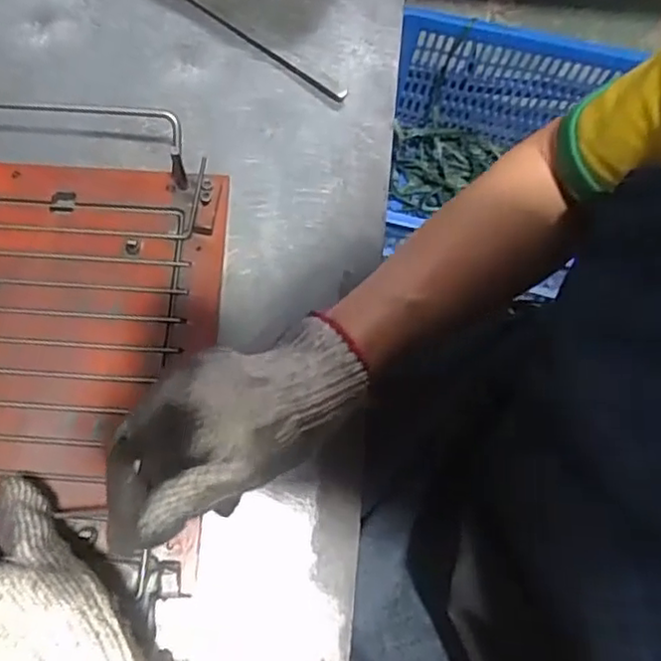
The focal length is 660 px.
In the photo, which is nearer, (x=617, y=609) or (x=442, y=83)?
(x=617, y=609)

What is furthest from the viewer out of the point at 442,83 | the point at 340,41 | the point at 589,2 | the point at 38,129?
the point at 589,2

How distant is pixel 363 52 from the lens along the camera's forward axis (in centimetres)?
52.2

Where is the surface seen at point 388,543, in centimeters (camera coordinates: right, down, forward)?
(3.8, 15.3, 52.5)

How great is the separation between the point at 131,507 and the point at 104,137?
29.4 centimetres

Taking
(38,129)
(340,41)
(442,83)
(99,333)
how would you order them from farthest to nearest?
(442,83)
(340,41)
(38,129)
(99,333)

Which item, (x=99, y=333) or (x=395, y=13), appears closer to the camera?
(x=99, y=333)

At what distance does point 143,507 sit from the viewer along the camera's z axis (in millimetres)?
308

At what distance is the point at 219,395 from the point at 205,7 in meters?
0.369

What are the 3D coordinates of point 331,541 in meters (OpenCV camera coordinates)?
(-0.003, 0.122, 0.418)

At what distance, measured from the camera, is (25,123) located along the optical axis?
0.464 m

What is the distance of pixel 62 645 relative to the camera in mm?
271

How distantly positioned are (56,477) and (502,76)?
40.76 inches

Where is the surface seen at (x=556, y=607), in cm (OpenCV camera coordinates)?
(10.0, 12.4, 34.2)

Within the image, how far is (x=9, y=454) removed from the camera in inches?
15.22

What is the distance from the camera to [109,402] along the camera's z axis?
403 mm

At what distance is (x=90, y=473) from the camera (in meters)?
0.390

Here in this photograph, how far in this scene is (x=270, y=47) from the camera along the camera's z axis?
512 millimetres

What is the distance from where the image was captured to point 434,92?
1.223 m

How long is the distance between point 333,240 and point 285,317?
6.9 centimetres

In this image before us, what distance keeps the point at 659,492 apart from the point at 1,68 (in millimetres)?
511

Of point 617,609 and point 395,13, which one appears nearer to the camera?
point 617,609

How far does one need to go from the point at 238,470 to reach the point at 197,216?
19.0 cm
